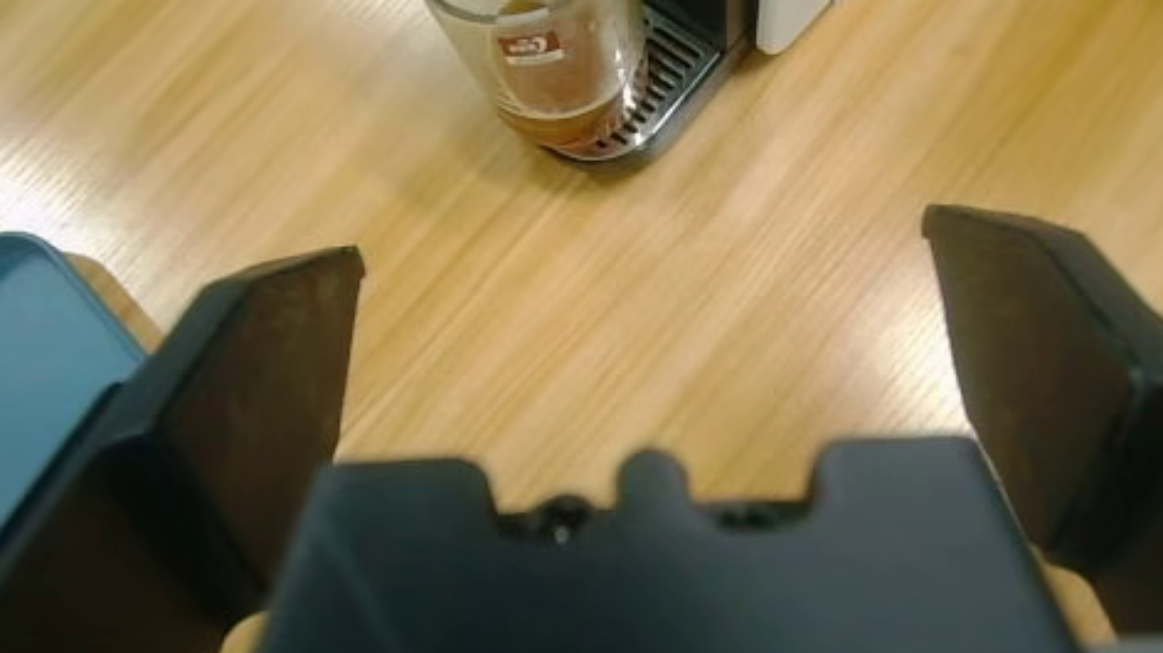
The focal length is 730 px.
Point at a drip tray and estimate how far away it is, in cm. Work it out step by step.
Position in the image: (683, 65)
Opposite edges: (603, 164), (691, 33)
Size in pixels = √((691 − 603)² + (164 − 33)²) = 158 px
Physical size ≈ 6.5 cm
Distance from the camera = focal length × physical size ÷ size in pixels = 730 × 6.5 ÷ 158 = 30.0 cm
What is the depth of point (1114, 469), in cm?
7.7
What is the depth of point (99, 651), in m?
0.07
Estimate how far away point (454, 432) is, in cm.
28.7
